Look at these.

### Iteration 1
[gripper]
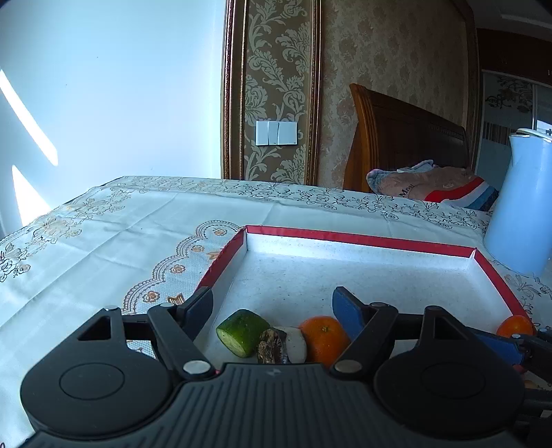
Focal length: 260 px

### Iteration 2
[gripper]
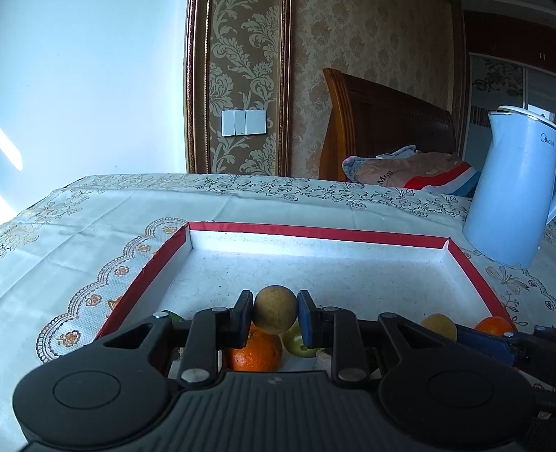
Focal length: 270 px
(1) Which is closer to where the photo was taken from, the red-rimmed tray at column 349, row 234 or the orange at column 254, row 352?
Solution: orange
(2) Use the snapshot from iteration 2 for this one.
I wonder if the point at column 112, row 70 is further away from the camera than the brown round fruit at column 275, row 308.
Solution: Yep.
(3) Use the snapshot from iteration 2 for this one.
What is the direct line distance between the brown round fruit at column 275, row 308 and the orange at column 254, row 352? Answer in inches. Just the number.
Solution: 1.6
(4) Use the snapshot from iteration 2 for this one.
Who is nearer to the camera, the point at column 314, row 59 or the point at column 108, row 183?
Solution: point at column 108, row 183
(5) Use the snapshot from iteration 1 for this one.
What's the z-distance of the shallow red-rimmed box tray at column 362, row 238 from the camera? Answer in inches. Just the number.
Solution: 11.7
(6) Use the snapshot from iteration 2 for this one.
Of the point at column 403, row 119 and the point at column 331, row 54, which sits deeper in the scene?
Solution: point at column 403, row 119
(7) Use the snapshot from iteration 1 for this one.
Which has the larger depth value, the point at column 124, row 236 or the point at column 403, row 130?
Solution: point at column 403, row 130
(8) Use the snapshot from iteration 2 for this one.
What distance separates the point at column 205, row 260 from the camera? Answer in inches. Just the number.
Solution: 11.1
